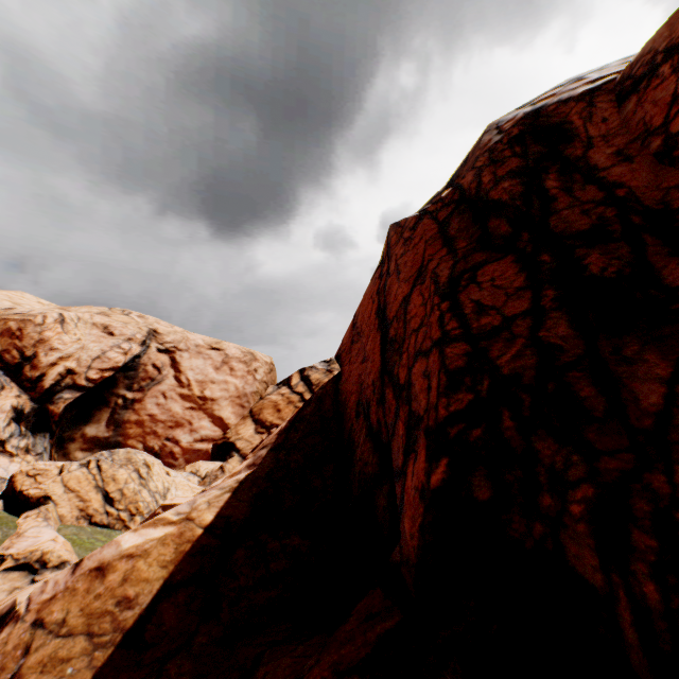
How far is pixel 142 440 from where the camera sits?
3372 centimetres

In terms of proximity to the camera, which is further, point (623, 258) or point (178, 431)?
point (178, 431)

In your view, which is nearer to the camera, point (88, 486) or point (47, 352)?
point (88, 486)

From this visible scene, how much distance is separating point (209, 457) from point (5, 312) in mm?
23788

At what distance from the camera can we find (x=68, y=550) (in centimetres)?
1576

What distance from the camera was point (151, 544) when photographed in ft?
29.1

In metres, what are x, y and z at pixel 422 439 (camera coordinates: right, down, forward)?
(1.46, 1.75, 5.94)

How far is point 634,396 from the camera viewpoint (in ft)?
14.1

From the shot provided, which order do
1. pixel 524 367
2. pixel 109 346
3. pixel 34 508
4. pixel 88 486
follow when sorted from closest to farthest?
pixel 524 367 < pixel 34 508 < pixel 88 486 < pixel 109 346

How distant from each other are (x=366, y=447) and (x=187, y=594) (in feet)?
18.6

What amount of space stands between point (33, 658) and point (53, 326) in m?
32.5

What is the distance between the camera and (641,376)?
14.7ft

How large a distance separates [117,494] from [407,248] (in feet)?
78.6

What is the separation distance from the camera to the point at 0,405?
27406mm

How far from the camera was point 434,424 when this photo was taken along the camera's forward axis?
5.64m

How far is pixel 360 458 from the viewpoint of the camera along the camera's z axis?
1010cm

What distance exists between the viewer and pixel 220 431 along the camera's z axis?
122 feet

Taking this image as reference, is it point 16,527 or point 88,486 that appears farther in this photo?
point 88,486

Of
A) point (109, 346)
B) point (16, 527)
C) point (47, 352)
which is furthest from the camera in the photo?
point (109, 346)

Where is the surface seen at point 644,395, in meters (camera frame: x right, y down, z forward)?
(3.83, 0.70, 4.26)

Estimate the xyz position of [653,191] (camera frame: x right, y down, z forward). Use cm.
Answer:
(548, -259, 593)

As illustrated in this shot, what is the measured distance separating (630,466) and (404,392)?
411 centimetres

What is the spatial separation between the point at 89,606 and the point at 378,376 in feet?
28.7
